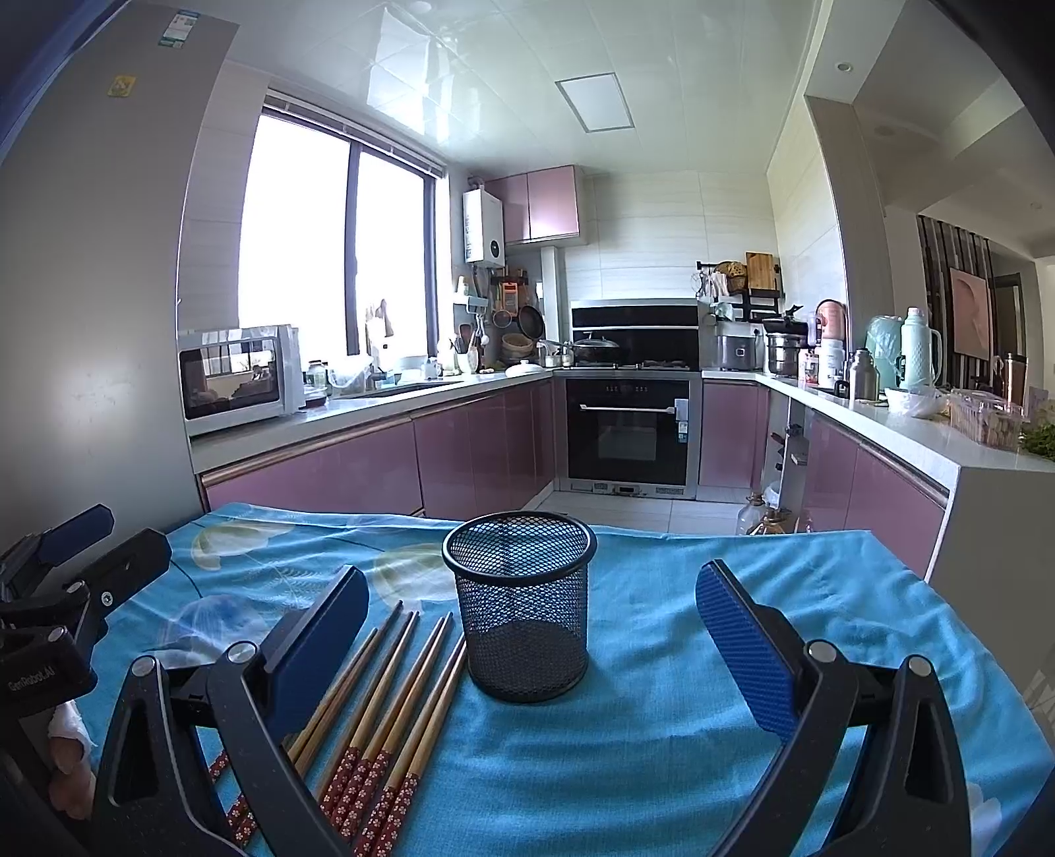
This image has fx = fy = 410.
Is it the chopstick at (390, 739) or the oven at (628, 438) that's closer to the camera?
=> chopstick
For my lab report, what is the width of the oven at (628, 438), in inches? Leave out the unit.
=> 33.0
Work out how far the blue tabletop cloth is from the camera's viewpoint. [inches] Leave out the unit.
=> 6.4
